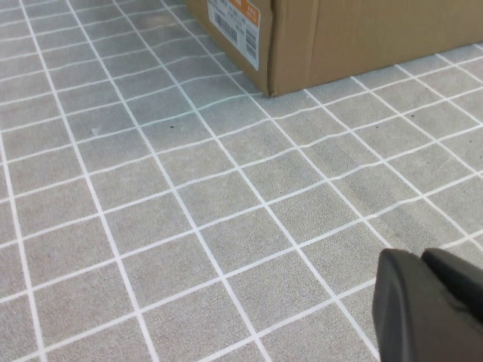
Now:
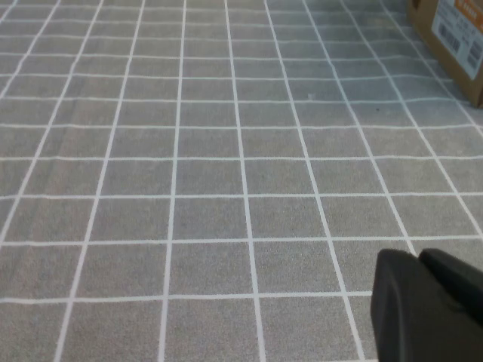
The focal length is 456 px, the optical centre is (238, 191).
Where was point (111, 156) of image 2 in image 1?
out of view
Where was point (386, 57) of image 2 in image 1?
[171, 62]
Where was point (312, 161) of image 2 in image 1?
[107, 215]
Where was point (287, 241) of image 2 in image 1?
[89, 335]
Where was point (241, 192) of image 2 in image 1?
[24, 287]
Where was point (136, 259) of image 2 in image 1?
out of view
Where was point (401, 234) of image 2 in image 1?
[216, 275]
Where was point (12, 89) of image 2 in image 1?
out of view
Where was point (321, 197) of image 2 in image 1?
[123, 259]
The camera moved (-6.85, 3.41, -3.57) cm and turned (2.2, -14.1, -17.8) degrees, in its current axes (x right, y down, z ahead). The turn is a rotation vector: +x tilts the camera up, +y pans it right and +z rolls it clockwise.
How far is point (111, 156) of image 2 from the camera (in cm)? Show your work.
In image 1: out of view, so can't triangulate
Depth by eye ≈ 33.9 cm
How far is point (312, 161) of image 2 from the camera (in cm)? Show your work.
In image 1: (107, 215)
Lens distortion: small
Without the rotation = (107, 215) rotated by (-2.2, 14.1, 17.8) degrees = (217, 208)
Parallax in x = 217 - 312 = -95 px
Pixels from centre = 217 - 238 = -21 px
Depth = (focal length × move right - pixels from centre × move ahead) / parallax = (456 × (-6.85) - (-21) × (-3.57)) / (-95) = (-3123.6 - 74.97) / (-95) = -3198.57 / (-95) = 33.7 cm
